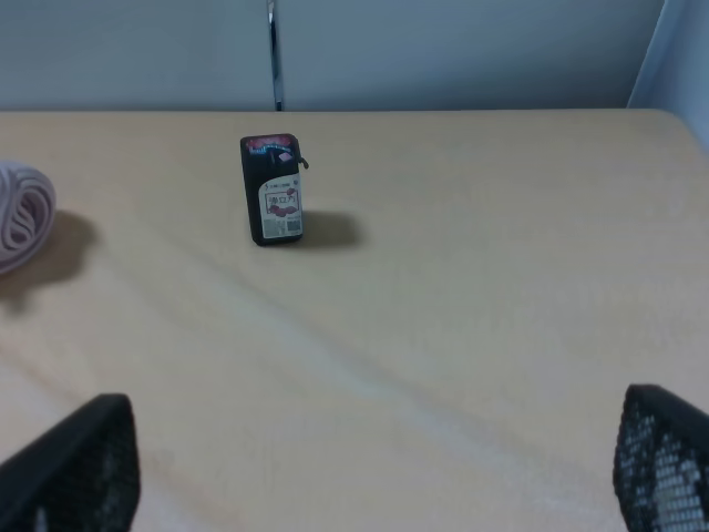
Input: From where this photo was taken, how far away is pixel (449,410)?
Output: 437 mm
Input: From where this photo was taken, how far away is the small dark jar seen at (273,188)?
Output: 505 mm
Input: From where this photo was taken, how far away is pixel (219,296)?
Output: 495 mm
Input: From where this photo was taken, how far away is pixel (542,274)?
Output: 530 mm
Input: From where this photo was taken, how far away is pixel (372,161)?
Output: 628 mm
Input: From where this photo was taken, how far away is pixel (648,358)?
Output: 477 mm
